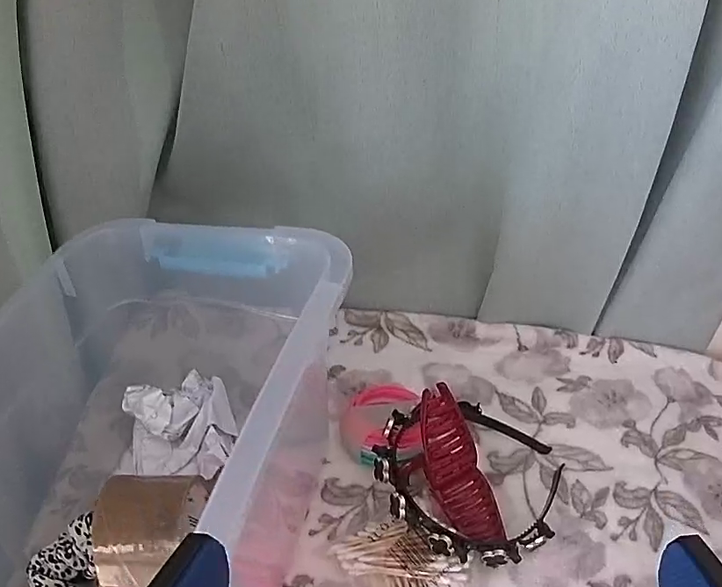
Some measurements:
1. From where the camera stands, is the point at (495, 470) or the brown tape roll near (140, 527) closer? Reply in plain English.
Of the two, the point at (495, 470) and the brown tape roll near (140, 527), the one nearest the camera is the brown tape roll near (140, 527).
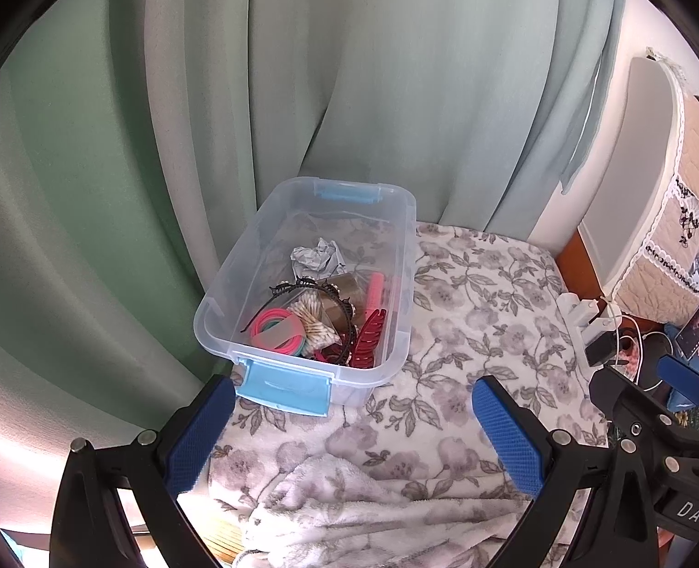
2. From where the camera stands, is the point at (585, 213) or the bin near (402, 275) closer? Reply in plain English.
Of the two, the point at (585, 213) and the bin near (402, 275), the one nearest the camera is the bin near (402, 275).
